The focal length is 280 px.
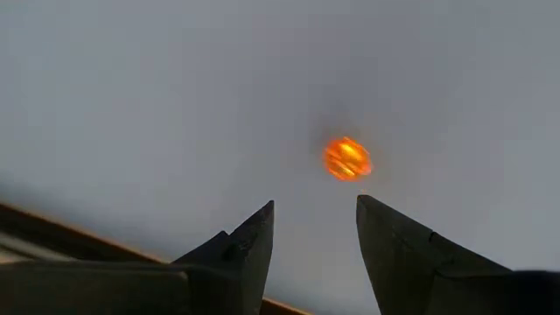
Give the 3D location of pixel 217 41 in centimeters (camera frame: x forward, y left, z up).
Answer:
(14.3, 3.3, 6.0)

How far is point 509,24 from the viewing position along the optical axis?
136 mm

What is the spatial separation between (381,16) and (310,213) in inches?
4.63

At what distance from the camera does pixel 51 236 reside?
0.191 metres

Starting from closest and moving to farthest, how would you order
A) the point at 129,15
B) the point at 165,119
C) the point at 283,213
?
the point at 129,15 < the point at 165,119 < the point at 283,213

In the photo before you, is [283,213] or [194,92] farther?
[283,213]

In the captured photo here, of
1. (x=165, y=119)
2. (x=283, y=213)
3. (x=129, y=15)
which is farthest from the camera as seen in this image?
(x=283, y=213)

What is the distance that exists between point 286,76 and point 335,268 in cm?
13.6

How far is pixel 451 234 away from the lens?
186mm

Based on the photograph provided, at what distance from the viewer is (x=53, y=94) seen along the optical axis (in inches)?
6.18

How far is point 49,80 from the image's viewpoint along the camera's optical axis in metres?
0.154

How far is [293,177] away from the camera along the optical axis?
0.566 feet

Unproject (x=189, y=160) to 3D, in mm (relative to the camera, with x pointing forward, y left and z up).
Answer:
(171, 56, 0)

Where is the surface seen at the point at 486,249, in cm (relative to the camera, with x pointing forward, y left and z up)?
(19.0, -13.8, -6.1)

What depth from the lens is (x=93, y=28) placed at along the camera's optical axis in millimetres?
142

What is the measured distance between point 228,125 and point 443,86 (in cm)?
11.7

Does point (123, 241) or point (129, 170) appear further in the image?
point (123, 241)

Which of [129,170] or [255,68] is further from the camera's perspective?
[129,170]

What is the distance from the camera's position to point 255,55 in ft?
0.477

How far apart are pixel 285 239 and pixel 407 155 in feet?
0.309

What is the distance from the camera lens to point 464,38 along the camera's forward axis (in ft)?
0.455

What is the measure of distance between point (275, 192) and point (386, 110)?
0.081 m

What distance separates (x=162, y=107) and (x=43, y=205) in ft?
0.376
